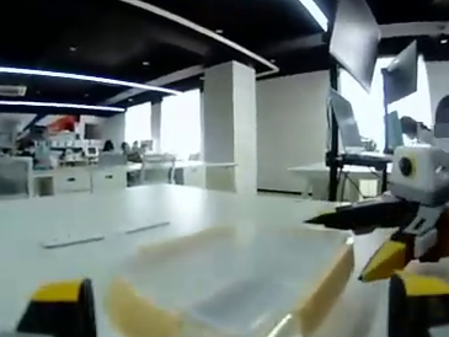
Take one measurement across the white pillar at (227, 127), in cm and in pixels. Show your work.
Real size ≈ 98.0 cm
Edge pixels: (203, 127), (255, 127)
Size in pixels = 255 − 203 = 52 px
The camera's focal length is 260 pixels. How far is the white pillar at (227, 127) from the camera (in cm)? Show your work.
Depth = focal length × real size ÷ size in pixels = 260 × 98.0 ÷ 52 = 490.0 cm
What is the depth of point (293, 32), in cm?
382.5
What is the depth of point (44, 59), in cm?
356.4
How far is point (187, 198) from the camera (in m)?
0.92
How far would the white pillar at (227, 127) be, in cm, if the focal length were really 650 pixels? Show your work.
Depth = focal length × real size ÷ size in pixels = 650 × 98.0 ÷ 52 = 1225.0 cm
